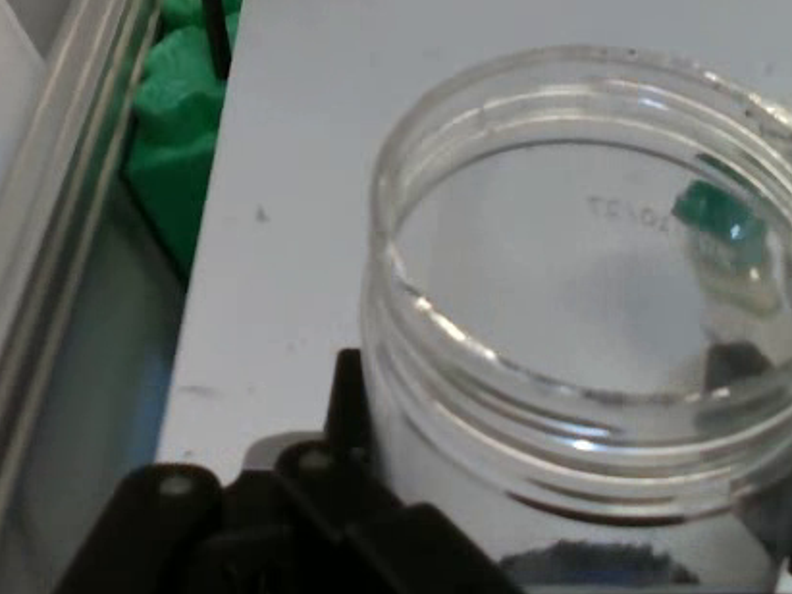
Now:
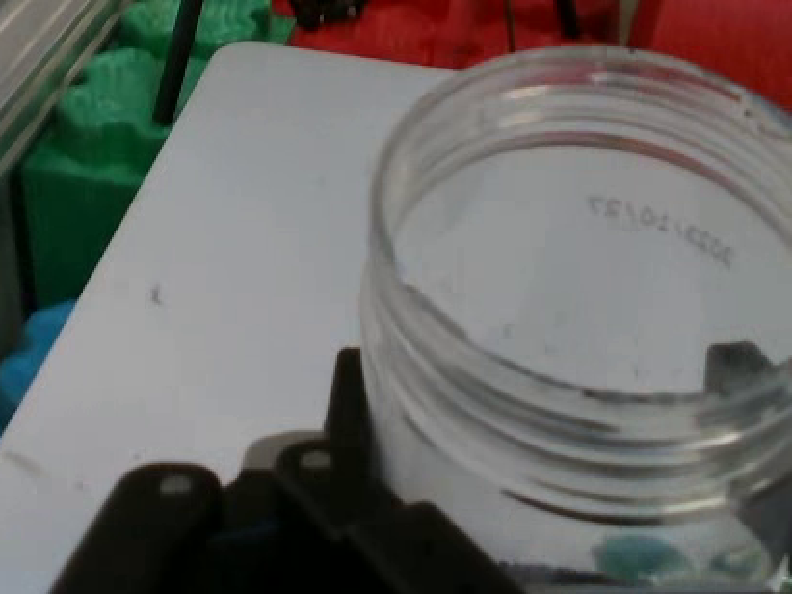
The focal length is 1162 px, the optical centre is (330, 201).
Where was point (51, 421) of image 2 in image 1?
[208, 352]
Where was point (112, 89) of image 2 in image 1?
[173, 70]
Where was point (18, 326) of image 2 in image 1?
hidden
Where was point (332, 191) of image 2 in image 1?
[385, 65]
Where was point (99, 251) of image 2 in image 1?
hidden
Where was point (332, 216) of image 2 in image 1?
[392, 86]
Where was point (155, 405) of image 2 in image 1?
[291, 305]
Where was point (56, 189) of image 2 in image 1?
[165, 179]
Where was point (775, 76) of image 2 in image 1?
out of view
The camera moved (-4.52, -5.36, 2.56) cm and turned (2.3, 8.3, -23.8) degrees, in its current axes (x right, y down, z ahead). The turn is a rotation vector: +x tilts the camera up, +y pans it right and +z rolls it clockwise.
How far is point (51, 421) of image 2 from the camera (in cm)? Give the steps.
Match in image 1: (208, 352)
Lens distortion: small
With the camera's turn undone = (208, 352) rotated by (-2.3, -8.3, 23.8) degrees = (-25, 304)
Shift in y = 304 - 421 = -117 px
Pixels from centre = 304 - 201 = 103 px
Depth = (focal length · move down - pixels from centre · move ahead) / shift = (1162 · (-5.36) - 103 · 2.56) / (-117) = (-6228.32 - 263.68) / (-117) = -6492 / (-117) = 55.5 cm
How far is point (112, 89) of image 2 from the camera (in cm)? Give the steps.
Match in image 1: (173, 70)
Lens distortion: small
With the camera's turn undone = (173, 70) rotated by (-2.3, -8.3, 23.8) degrees = (62, 25)
Shift in y = 25 - 89 = -64 px
Pixels from centre = 25 - 201 = -176 px
Depth = (focal length · move down - pixels from centre · move ahead) / shift = (1162 · (-5.36) - (-176) · 2.56) / (-64) = (-6228.32 - (-450.56)) / (-64) = -5777.76 / (-64) = 90.3 cm
